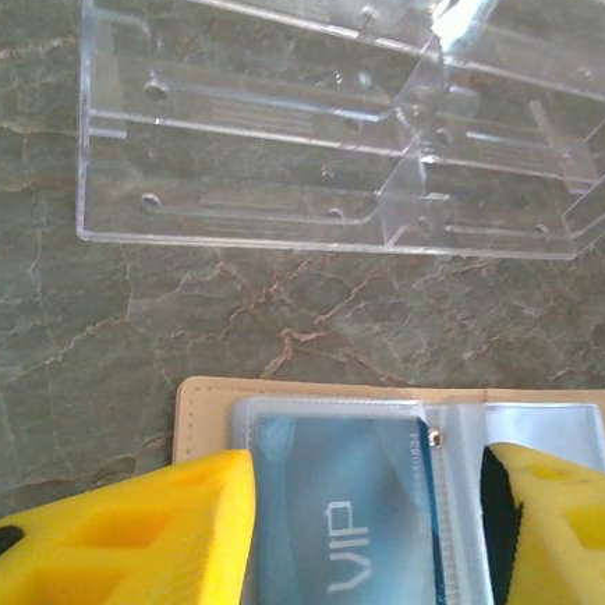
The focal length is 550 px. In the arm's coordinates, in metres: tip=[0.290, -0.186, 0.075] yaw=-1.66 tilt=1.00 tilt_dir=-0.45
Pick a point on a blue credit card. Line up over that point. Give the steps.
Blue credit card: at (347, 535)
Where the gripper would land: (265, 495)
Error right in the image ≈ 0.023 m
Error up in the image ≈ -0.009 m
Image right, in the arm's axes = (cos(yaw), sin(yaw)) = (cos(-1.66), sin(-1.66)) = (-0.089, -0.996)
Image up, in the arm's axes = (-sin(yaw), cos(yaw)) = (0.996, -0.089)
Move = error right * image right + error up * image up = 0.023 * (-0.089, -0.996) + (-0.009) * (0.996, -0.089) = (-0.011, -0.022) m
New position = tip + move = (0.290, -0.186) + (-0.011, -0.022) = (0.279, -0.208) m
Distance to move = sqrt((-0.011)^2 + (-0.022)^2) = 0.025 m
Already lined up (within 0.02 m)? 0.025 >= 0.02, so no
